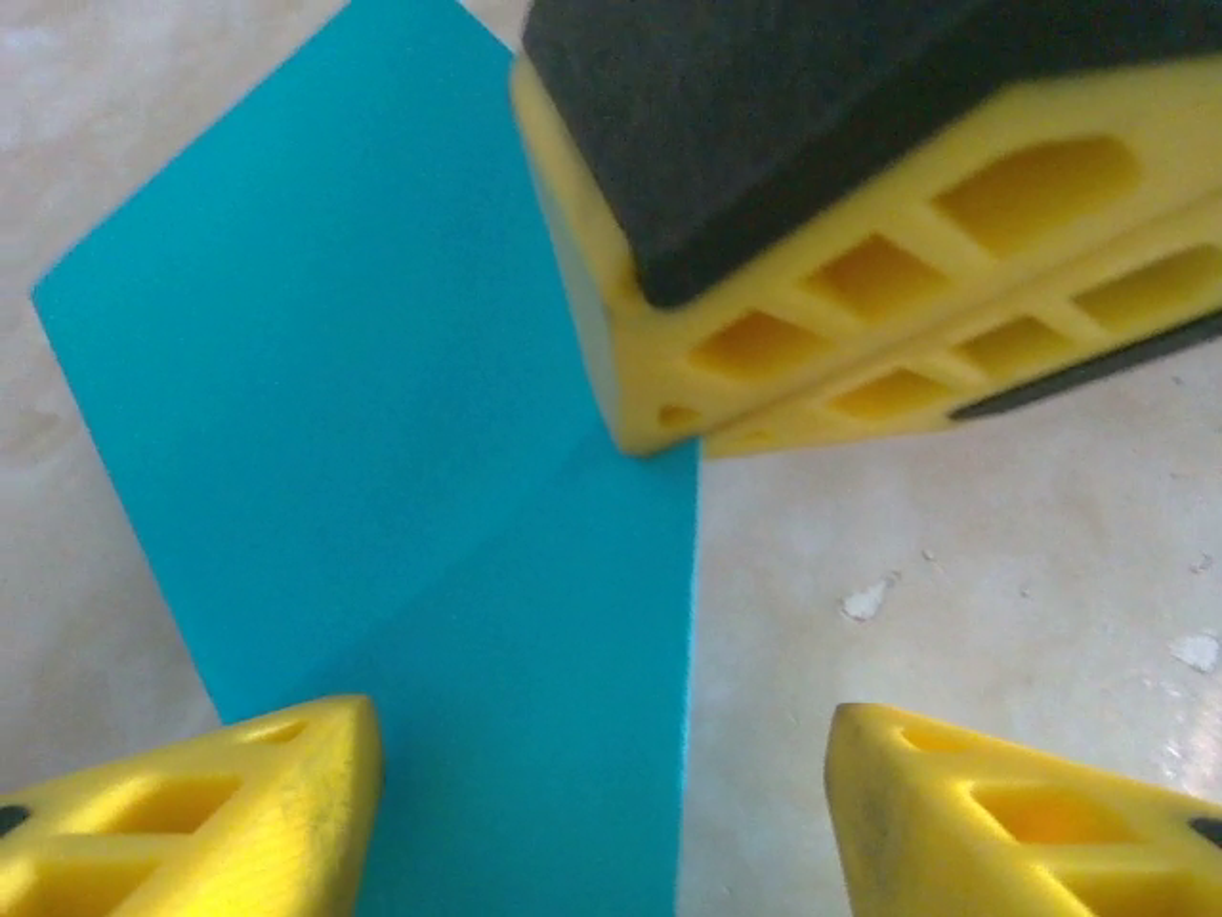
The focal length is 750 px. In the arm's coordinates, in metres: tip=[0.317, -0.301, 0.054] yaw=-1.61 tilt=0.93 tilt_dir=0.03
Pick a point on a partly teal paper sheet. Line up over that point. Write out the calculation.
Partly teal paper sheet: at (316, 344)
Spot straight below the gripper: (604, 739)
Gap right in the picture ≈ -0.046 m
Gap up in the picture ≈ 0.058 m
Picture right, in the arm's axes = (cos(yaw), sin(yaw)) = (cos(-1.61), sin(-1.61)) = (-0.039, -0.999)
Picture up, in the arm's axes = (-sin(yaw), cos(yaw)) = (0.999, -0.039)
Move = gap right × picture right + gap up × picture up = -0.046 × (-0.039, -0.999) + 0.058 × (0.999, -0.039) = (0.060, 0.044) m
Goal = tip + move = (0.317, -0.301) + (0.060, 0.044) = (0.377, -0.257) m
Length of the move = √(0.060² + 0.044²) = 0.074 m
Lined up before the move (within 0.02 m)? 0.074 ≥ 0.02, so no
